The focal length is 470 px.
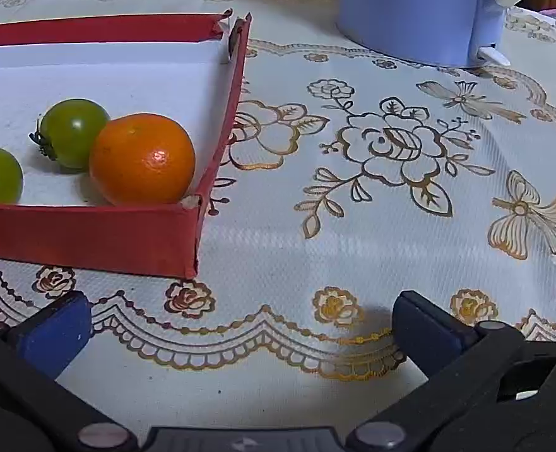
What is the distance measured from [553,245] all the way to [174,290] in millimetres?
166

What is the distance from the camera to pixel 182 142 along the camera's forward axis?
180 millimetres

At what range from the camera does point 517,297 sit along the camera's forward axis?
0.17 meters

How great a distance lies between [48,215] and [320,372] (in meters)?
0.10

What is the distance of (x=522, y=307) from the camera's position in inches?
6.48

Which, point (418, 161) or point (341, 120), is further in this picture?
point (341, 120)

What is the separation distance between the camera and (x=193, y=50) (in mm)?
287

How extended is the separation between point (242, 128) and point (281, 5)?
0.24 metres

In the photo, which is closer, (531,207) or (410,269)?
(410,269)

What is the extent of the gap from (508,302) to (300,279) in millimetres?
82

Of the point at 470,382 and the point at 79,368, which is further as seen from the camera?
the point at 79,368

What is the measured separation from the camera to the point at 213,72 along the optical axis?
0.928 ft

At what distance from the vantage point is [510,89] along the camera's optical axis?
1.043ft

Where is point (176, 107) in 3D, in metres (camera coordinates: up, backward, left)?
(0.065, -0.252, 0.056)

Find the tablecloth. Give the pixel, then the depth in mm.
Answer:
[374,204], 206 mm

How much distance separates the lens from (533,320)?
0.16 meters

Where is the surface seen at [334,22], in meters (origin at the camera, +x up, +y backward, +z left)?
(0.180, -0.391, -0.053)

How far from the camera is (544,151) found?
9.82 inches
